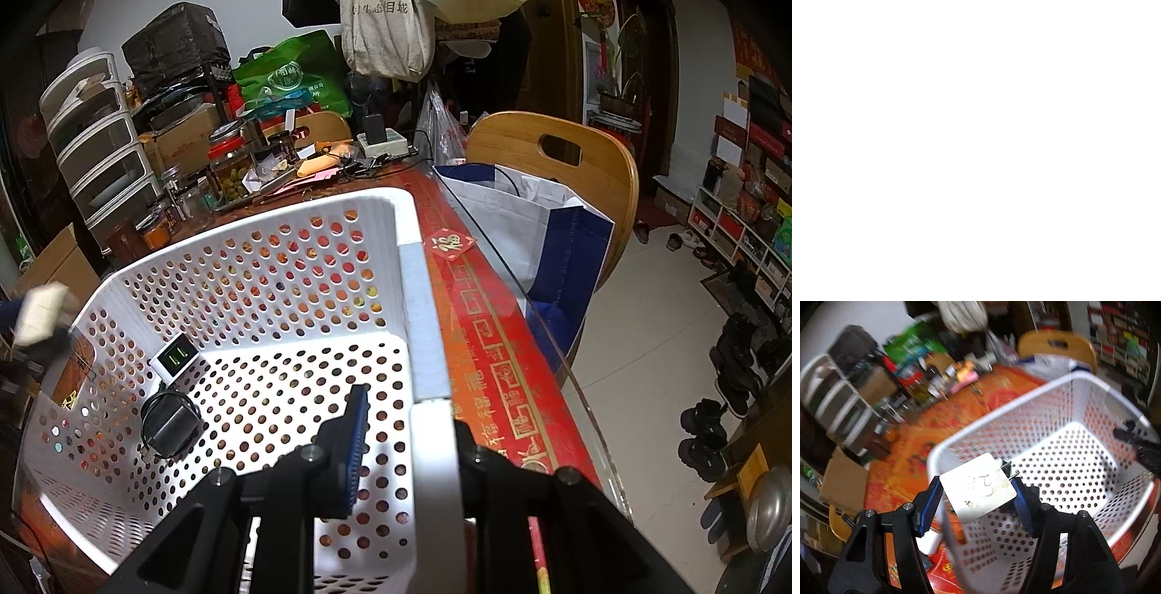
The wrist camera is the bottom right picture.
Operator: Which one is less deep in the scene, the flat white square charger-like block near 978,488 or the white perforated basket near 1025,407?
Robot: The flat white square charger-like block is in front.
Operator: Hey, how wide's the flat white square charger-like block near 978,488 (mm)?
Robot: It's about 53mm across.
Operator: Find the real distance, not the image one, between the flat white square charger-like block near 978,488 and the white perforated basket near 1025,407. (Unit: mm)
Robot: 172mm
